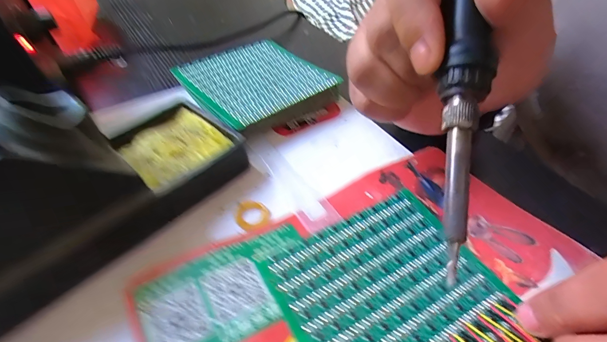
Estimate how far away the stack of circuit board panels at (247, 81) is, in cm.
27.1
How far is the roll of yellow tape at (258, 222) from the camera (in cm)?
19.1
